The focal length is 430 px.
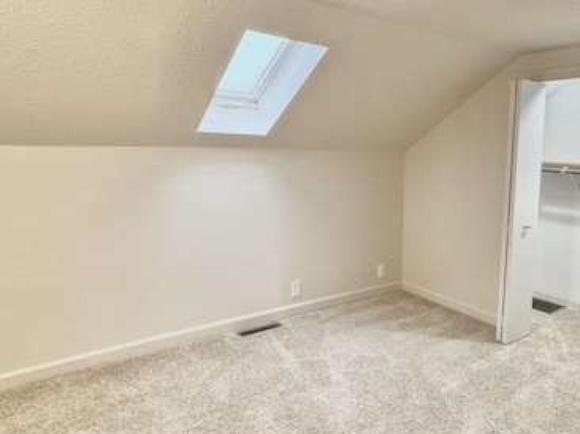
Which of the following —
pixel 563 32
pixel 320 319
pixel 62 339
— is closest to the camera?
pixel 563 32

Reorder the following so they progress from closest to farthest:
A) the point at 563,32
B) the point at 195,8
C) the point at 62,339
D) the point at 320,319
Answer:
1. the point at 195,8
2. the point at 563,32
3. the point at 62,339
4. the point at 320,319

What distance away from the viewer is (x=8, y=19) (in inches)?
63.4

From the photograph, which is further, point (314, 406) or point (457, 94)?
point (457, 94)

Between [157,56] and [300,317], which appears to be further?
[300,317]

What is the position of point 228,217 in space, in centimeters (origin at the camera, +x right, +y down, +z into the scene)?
(-40, -1, 300)

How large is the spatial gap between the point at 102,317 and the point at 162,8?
1830 millimetres

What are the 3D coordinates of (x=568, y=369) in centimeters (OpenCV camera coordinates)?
(162, 88, 244)

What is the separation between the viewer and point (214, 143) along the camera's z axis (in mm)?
2820

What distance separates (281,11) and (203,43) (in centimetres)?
38

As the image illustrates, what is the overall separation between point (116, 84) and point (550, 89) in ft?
10.4

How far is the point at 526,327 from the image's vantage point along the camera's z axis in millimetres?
2868

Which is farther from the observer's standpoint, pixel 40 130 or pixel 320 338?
pixel 320 338

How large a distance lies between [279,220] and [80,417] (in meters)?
1.60

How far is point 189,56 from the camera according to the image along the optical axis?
1995 mm

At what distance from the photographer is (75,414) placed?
89.2 inches

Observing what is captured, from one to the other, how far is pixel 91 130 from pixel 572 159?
345 cm

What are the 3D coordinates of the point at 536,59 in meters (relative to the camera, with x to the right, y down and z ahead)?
(1.60, -1.02, 2.57)

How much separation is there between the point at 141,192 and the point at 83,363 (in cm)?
102

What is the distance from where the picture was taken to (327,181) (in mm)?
3322

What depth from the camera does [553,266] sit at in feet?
11.3

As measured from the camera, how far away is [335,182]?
3.36m

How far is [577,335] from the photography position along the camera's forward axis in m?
2.86
